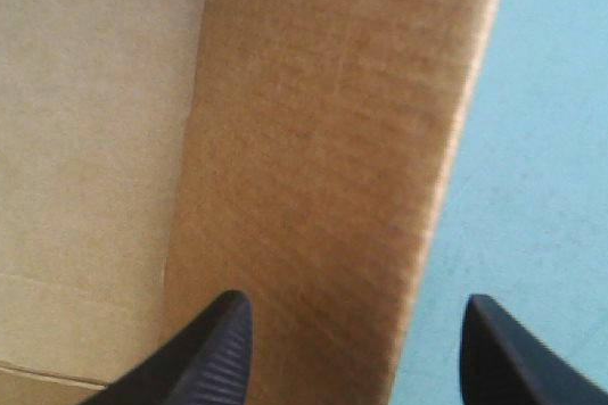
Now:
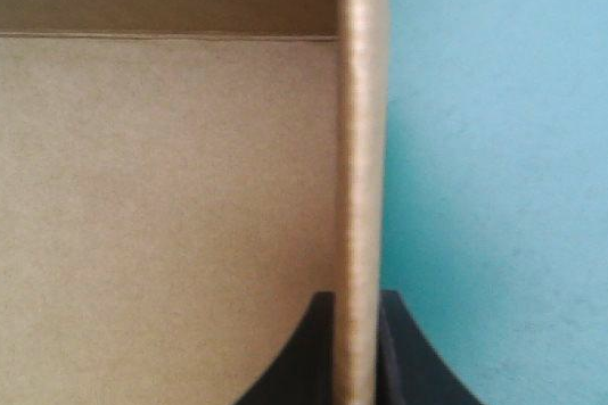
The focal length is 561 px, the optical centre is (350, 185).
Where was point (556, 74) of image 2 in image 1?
[557, 6]
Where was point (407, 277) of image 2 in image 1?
hidden
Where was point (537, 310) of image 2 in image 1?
[544, 231]
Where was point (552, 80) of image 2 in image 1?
[554, 12]
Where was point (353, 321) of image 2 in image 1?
moved
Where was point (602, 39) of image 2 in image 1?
out of view
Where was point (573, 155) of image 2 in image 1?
[573, 83]
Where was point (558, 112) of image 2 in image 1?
[559, 42]
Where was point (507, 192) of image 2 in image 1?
[514, 119]
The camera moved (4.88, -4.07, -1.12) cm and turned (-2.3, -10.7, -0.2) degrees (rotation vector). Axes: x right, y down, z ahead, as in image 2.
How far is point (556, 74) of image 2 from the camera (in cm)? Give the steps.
Match in image 1: (557, 6)
Lens distortion: small
Without the rotation = (557, 6) rotated by (2.3, 10.7, 0.2) degrees = (691, -37)
Shift in x = 691 - 556 = 135 px
Pixels from centre = 691 - 350 = 341 px
Depth = (focal length * move right - pixels from centre * move ahead) / shift = (561 * 4.88 - 341 * (-1.12)) / 135 = (2737.68 - (-381.92)) / 135 = 3119.6 / 135 = 23.1 cm
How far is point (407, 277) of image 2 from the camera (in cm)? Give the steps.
Match in image 1: hidden, so can't triangulate
Depth by eye ≈ 24.0 cm
